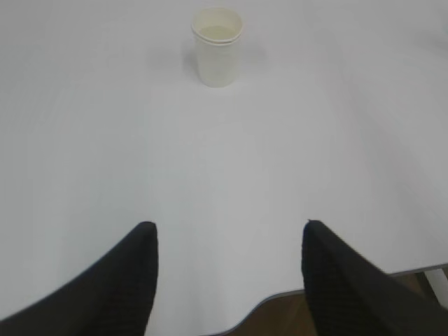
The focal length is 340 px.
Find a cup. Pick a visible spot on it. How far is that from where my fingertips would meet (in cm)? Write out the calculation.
Where the fingertips would meet: pixel (230, 247), depth ≈ 12.0 cm
Cup: pixel (217, 27), depth ≈ 48.7 cm
Forward = object depth - fingertip depth = 48.7 - 12.0 = 36.7 cm
Right of the fingertips ≈ -1.2 cm
Down from the fingertips ≈ -21.3 cm
Distance = √(forward² + right² + down²) = √(36.7² + (-1.2)² + (-21.3)²) = 42.5 cm
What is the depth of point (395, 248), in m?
0.37
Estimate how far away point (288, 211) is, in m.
0.39
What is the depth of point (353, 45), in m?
0.57
